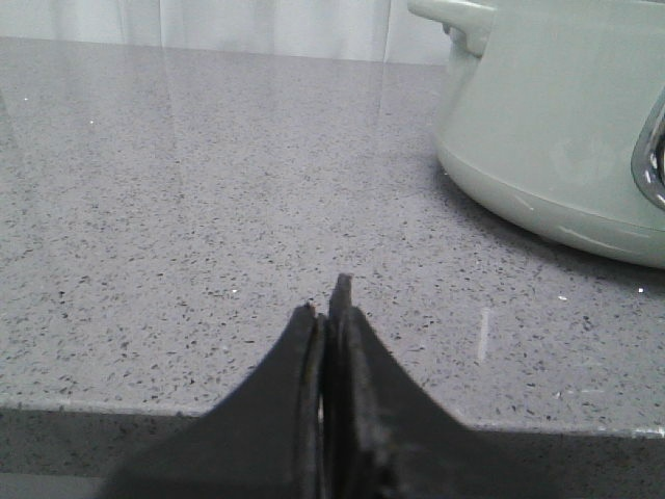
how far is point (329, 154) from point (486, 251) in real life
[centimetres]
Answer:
16.5 centimetres
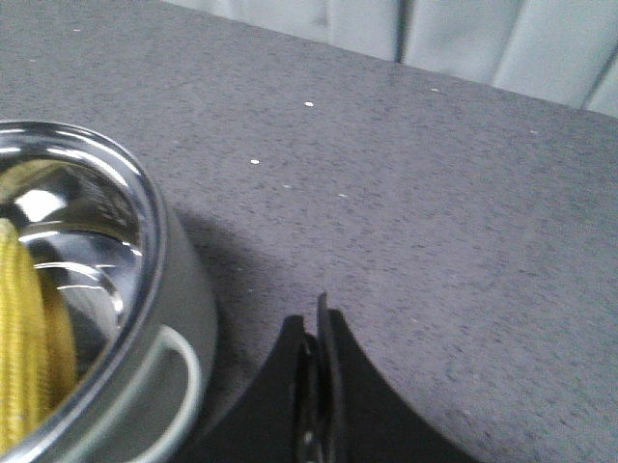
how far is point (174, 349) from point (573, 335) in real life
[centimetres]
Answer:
28.1 centimetres
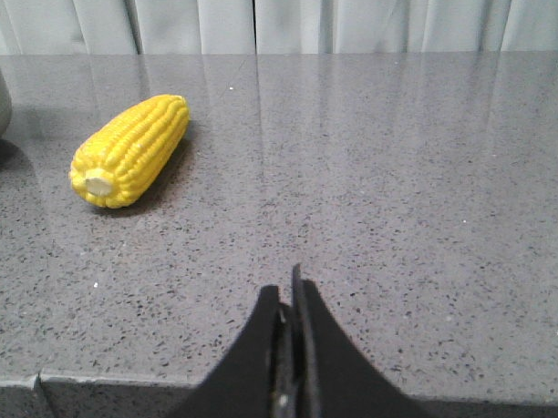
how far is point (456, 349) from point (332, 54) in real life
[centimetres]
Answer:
60.3 centimetres
